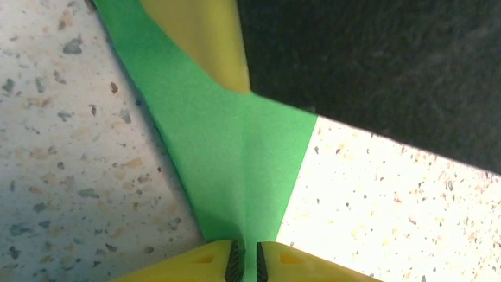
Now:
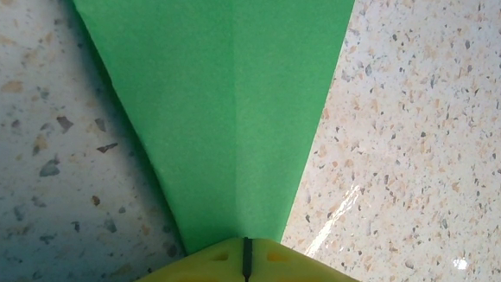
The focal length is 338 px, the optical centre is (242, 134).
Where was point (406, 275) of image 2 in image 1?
[407, 231]
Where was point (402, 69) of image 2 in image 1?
hidden
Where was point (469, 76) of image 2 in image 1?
hidden
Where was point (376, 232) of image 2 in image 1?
[382, 178]
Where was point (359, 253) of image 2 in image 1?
[364, 196]
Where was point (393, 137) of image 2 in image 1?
hidden
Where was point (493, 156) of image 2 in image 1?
out of view
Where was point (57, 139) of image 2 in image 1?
[80, 18]
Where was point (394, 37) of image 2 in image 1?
out of view
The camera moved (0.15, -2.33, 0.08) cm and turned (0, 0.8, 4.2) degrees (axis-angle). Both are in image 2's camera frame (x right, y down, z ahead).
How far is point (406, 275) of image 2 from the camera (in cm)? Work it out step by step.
Match in image 1: (407, 231)
Lens distortion: small
Without the rotation = (407, 231) rotated by (0, -0.8, -4.2) degrees = (408, 218)
Shift in y = 218 - 275 = -57 px
Pixels from centre = 218 - 134 = 84 px
Depth = (focal length · move down - pixels from centre · move ahead) / shift = (338 · (-2.33) - 84 · 0.08) / (-57) = (-787.54 - 6.72) / (-57) = -794.26 / (-57) = 13.9 cm
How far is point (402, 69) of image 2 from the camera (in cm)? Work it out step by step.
Match in image 1: hidden, so can't triangulate
Depth by eye ≈ 12.3 cm
